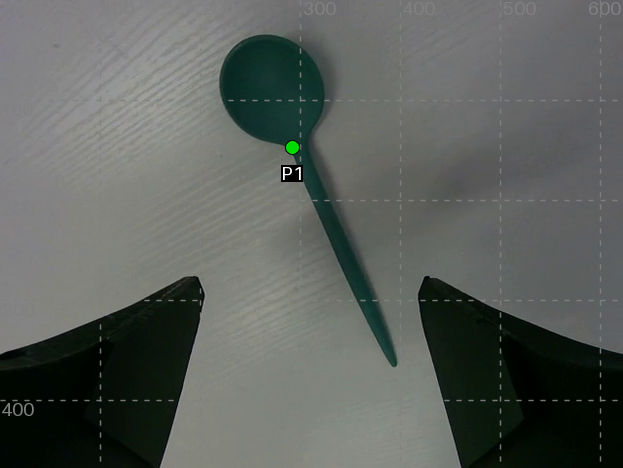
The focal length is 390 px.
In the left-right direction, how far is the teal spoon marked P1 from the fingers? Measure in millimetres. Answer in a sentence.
The horizontal offset in the image from the tool tip to the teal spoon marked P1 is 7 mm left.
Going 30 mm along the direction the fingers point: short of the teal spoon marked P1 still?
Yes
